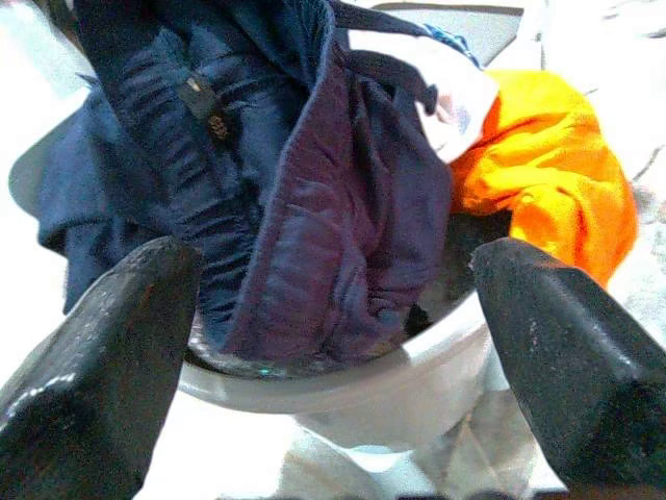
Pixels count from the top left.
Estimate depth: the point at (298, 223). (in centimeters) 17.4
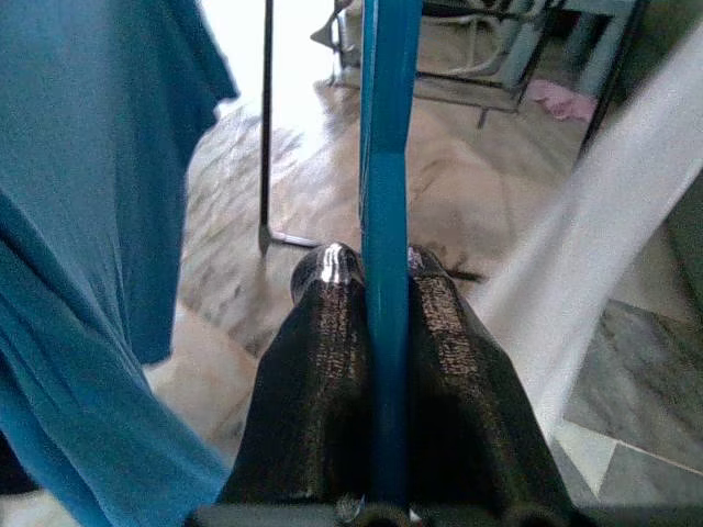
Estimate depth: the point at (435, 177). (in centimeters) 110.5
